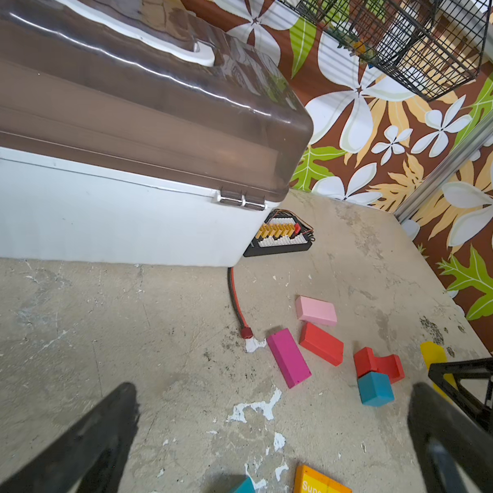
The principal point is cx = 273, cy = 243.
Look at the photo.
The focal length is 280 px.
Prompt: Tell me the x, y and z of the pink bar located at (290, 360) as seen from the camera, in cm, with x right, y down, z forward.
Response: (2.0, 13.1, 33.2)

